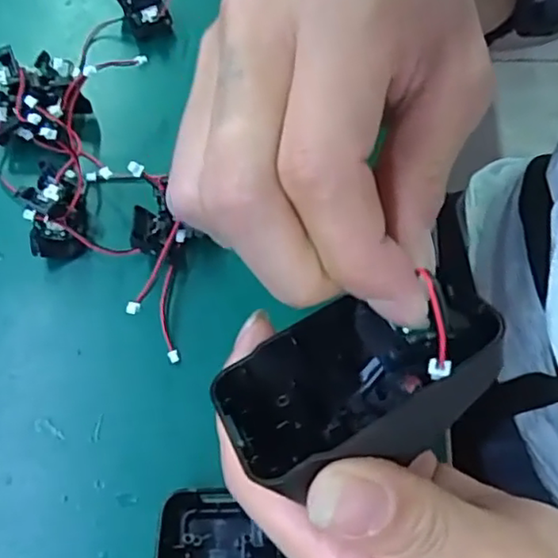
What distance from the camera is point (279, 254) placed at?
0.141 m

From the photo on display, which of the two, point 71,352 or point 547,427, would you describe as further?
point 547,427

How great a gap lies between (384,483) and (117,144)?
21.3cm

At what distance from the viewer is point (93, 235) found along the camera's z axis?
0.279 metres

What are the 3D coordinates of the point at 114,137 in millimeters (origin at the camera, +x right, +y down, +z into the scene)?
(-80, -68, 297)

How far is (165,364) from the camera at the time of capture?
260 mm

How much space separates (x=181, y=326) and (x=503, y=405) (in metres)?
0.170

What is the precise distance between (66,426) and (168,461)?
44mm

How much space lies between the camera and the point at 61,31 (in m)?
0.317

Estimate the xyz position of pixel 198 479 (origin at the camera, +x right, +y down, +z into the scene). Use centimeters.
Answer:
(-3.3, 7.9, 24.7)

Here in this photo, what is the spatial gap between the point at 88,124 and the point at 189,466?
0.167 meters

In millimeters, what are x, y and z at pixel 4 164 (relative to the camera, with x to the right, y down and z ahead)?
(-128, -53, 282)

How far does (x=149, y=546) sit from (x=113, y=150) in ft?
0.575

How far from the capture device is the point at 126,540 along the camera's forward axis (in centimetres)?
23.8

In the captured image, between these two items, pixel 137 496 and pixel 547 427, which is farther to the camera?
pixel 547 427

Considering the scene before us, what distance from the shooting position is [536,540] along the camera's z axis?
0.156 m

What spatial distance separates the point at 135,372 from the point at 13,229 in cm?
8.7

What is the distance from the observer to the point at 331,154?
13.0cm

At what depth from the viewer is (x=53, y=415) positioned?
250 millimetres

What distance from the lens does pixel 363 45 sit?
13.2 centimetres
